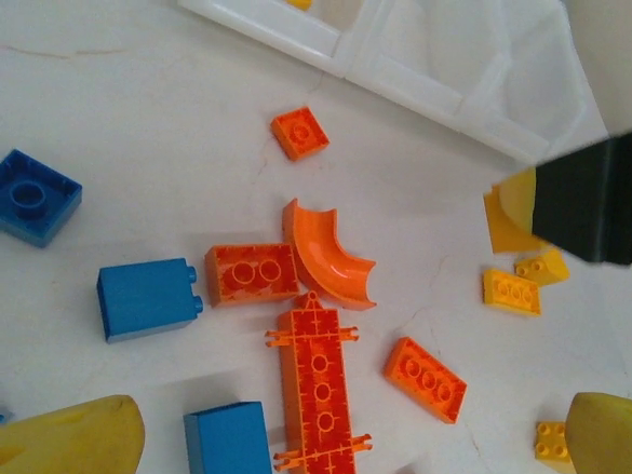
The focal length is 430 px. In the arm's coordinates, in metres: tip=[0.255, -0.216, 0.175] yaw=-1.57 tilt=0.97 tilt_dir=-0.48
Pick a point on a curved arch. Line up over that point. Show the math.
Curved arch: pixel (330, 254)
Where the gripper would land: (199, 421)
Offset right in the image ~ 0.077 m
Offset up in the image ~ 0.103 m
Image right, in the arm's axes = (cos(yaw), sin(yaw)) = (cos(-1.57), sin(-1.57)) = (0.001, -1.000)
Image up, in the arm's axes = (-sin(yaw), cos(yaw)) = (1.000, 0.001)
Move = offset right * image right + offset up * image up = 0.077 * (0.001, -1.000) + 0.103 * (1.000, 0.001) = (0.103, -0.077) m
Target = tip + move = (0.255, -0.216) + (0.103, -0.077) = (0.358, -0.293) m
Length of the move = sqrt(0.103**2 + (-0.077)**2) = 0.129 m
Lined up to begin with (within 0.02 m)? 0.129 >= 0.02, so no
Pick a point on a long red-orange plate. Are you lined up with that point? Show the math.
Long red-orange plate: pixel (319, 400)
Where the gripper would land: (199, 421)
Offset right in the image ~ 0.066 m
Offset up in the image ~ 0.011 m
Image right, in the arm's axes = (cos(yaw), sin(yaw)) = (cos(-1.57), sin(-1.57)) = (0.001, -1.000)
Image up, in the arm's axes = (-sin(yaw), cos(yaw)) = (1.000, 0.001)
Move = offset right * image right + offset up * image up = 0.066 * (0.001, -1.000) + 0.011 * (1.000, 0.001) = (0.011, -0.066) m
Target = tip + move = (0.255, -0.216) + (0.011, -0.066) = (0.266, -0.282) m
Length of the move = sqrt(0.011**2 + (-0.066)**2) = 0.067 m
Lined up (within 0.02 m)? 0.067 >= 0.02, so no
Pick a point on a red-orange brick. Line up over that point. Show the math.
Red-orange brick: pixel (251, 273)
Where the gripper would land: (199, 421)
Offset right in the image ~ 0.023 m
Offset up in the image ~ 0.078 m
Image right, in the arm's axes = (cos(yaw), sin(yaw)) = (cos(-1.57), sin(-1.57)) = (0.001, -1.000)
Image up, in the arm's axes = (-sin(yaw), cos(yaw)) = (1.000, 0.001)
Move = offset right * image right + offset up * image up = 0.023 * (0.001, -1.000) + 0.078 * (1.000, 0.001) = (0.078, -0.023) m
Target = tip + move = (0.255, -0.216) + (0.078, -0.023) = (0.333, -0.239) m
Length of the move = sqrt(0.078**2 + (-0.023)**2) = 0.081 m
Lined up to begin with (within 0.02 m)? 0.081 >= 0.02, so no
